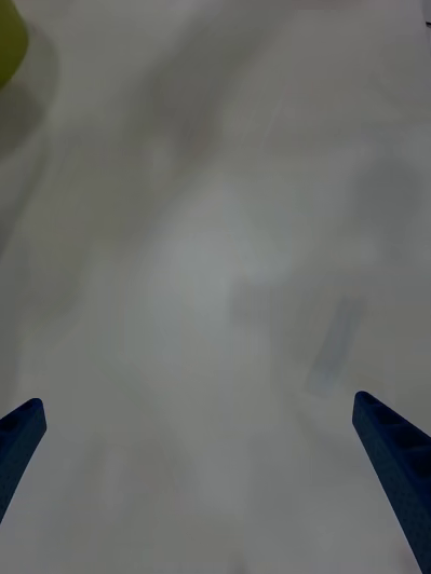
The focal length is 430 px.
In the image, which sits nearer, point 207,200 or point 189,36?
point 207,200

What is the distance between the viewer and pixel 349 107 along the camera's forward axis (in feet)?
1.307

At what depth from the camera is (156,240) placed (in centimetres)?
39.2

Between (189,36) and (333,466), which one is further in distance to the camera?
(189,36)

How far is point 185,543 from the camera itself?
1.008ft

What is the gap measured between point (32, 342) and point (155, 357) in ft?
0.392

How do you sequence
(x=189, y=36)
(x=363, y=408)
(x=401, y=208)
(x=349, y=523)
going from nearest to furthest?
(x=363, y=408), (x=349, y=523), (x=401, y=208), (x=189, y=36)

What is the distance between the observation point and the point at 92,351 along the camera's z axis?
36.9cm

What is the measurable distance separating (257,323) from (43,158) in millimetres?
293

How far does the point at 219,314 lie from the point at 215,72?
26.0 cm

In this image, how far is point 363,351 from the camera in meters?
0.330

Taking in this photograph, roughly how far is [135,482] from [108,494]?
24 millimetres

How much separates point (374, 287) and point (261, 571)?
224 millimetres

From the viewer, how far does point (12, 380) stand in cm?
37.7

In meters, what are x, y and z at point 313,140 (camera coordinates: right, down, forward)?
(0.091, -0.136, 0.395)

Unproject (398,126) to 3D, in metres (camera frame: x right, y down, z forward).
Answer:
(0.163, -0.144, 0.383)

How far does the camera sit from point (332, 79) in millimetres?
411

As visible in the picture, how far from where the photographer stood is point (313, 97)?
40.9 centimetres

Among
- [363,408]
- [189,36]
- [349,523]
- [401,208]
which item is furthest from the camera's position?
[189,36]

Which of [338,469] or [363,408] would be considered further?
[338,469]

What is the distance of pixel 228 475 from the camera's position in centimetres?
31.7

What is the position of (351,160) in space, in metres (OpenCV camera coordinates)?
(0.121, -0.114, 0.382)

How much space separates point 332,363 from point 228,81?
299 mm
